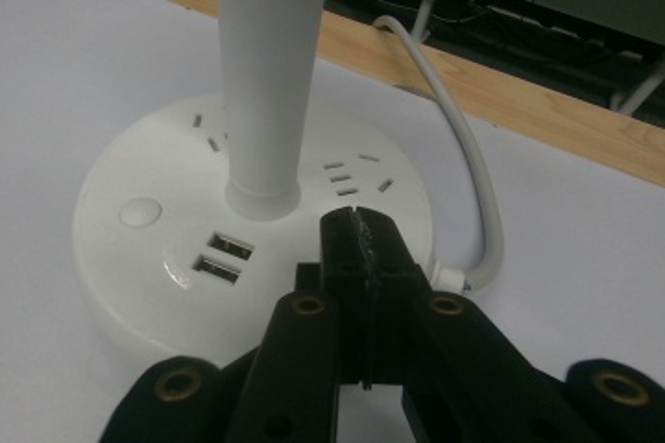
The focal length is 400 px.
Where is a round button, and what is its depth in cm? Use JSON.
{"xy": [141, 213], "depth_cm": 12.3}
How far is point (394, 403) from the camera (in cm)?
12.1
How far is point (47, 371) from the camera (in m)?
0.12
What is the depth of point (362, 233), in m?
0.09
